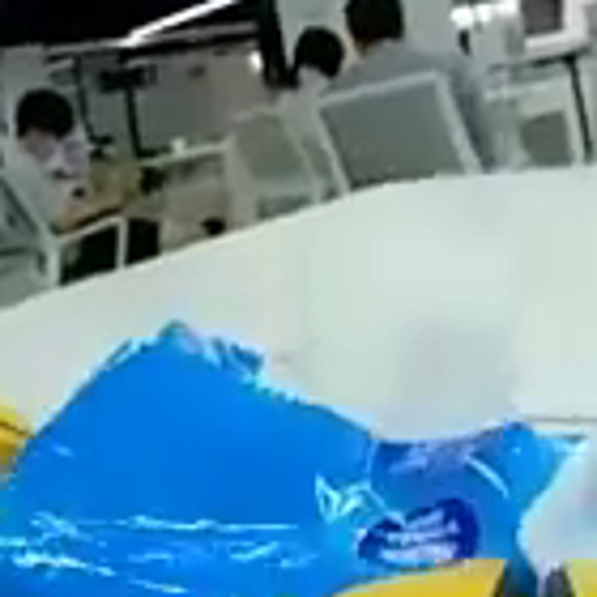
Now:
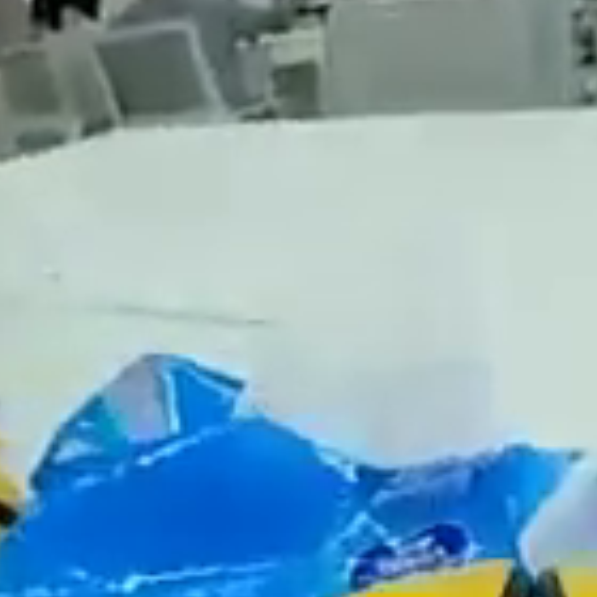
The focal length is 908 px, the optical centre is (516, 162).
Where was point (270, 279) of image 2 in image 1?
out of view
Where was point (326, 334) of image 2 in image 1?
out of view
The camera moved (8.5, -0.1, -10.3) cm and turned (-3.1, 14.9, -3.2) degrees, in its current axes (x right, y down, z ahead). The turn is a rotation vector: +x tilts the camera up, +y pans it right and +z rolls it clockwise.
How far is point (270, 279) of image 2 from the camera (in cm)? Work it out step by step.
In image 1: out of view, so can't triangulate
Estimated depth ≈ 45.7 cm
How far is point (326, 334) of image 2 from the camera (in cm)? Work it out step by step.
In image 1: out of view, so can't triangulate
Estimated depth ≈ 37.7 cm
